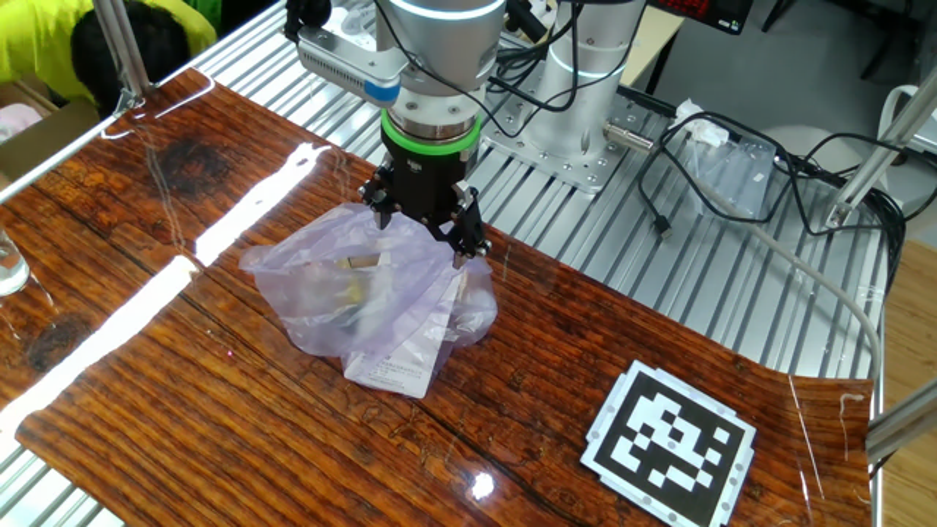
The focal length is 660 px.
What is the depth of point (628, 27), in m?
0.958
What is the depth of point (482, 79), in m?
0.523
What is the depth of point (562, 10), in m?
0.985
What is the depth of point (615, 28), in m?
0.952
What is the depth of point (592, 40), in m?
0.969
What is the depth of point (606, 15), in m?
0.937
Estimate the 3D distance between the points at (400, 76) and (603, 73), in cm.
58.4
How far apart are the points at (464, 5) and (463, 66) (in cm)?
5.2
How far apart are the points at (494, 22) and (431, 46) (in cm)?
5.2
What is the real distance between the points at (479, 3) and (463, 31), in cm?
2.8
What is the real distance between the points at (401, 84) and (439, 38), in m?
0.056
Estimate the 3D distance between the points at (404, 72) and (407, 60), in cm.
1.2
